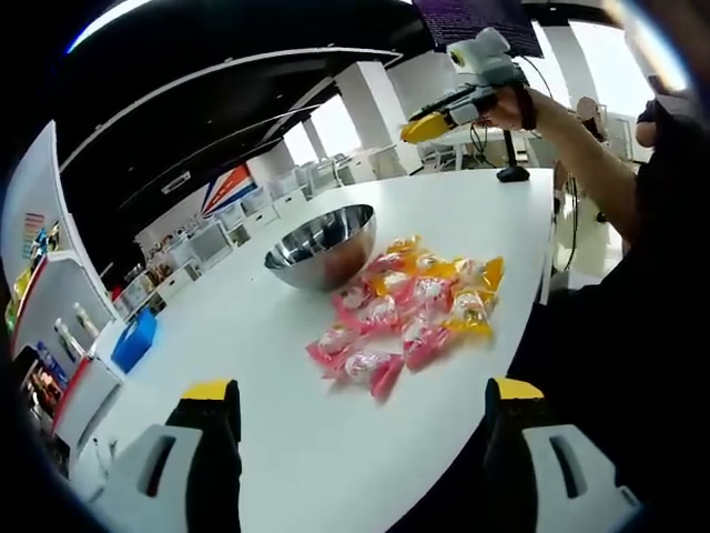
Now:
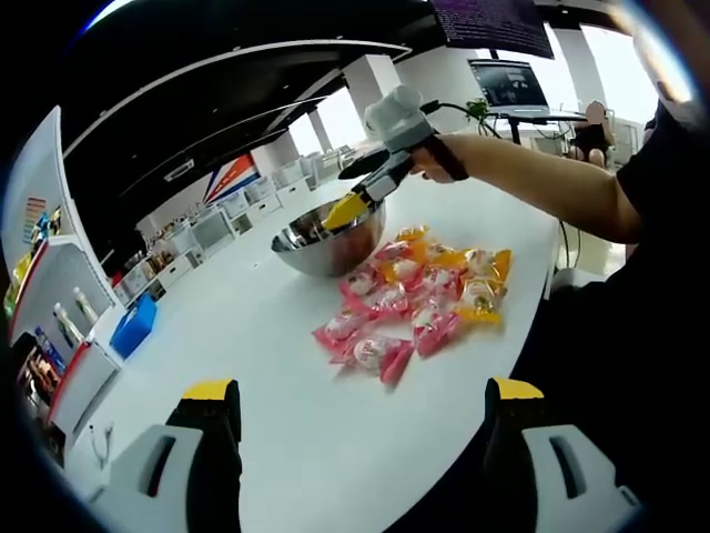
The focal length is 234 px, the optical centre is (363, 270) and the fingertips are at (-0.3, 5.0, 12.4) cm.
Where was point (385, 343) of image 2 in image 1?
[376, 358]
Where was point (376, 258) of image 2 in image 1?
[368, 271]
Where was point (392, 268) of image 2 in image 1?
[383, 281]
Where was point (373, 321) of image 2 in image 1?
[364, 336]
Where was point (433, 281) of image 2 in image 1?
[423, 293]
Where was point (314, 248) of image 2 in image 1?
[307, 263]
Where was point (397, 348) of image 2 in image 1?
[388, 362]
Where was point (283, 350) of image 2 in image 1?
[278, 365]
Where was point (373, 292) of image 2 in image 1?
[364, 306]
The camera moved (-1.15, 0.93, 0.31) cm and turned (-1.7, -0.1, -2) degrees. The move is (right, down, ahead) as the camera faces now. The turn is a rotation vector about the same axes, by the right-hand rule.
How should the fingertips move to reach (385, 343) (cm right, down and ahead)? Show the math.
Match in image 1: (376, 358)
Lens distortion: small
Without the rotation = (376, 358) rotated by (1.7, 0.1, 2) degrees = (373, 351)
Disparity in x = 373 - 385 = -12 px
Pixels from centre = 373 - 363 = 10 px
Depth = (focal length * move right - pixels from centre * move ahead) / disparity = (234 * (-1.15) - 10 * 0.31) / (-12) = (-269.1 - 3.1) / (-12) = -272.2 / (-12) = 22.7 cm
Right of the camera ≈ 2.2 cm
Down from the camera ≈ 7.4 cm
Offset = (right, down, depth) - fingertips = (2.2, 7.4, 22.7) - (-0.3, 5.0, 12.4) = (2.5, 2.4, 10.3) cm
Is that point where the fingertips would close? no
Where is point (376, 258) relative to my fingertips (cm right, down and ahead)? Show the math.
Match in image 1: (368, 271)
Lens distortion: small
Without the rotation = (368, 271) rotated by (1.7, 0.1, 2) degrees = (368, 264)
Disparity in x = 368 - 376 = -8 px, too small to triangulate
Depth by eye ≈ 36.6 cm
Right of the camera = (x - centre x) * depth / focal length = (376 - 363) * 36.6 / 234 = 2.0 cm
Down from the camera = (y - centre y) * depth / focal length = (258 - 270) * 36.6 / 234 = -1.9 cm
Offset = (right, down, depth) - fingertips = (2.0, -1.9, 36.6) - (-0.3, 5.0, 12.4) = (2.3, -6.9, 24.2) cm
Is that point where the fingertips would close? no
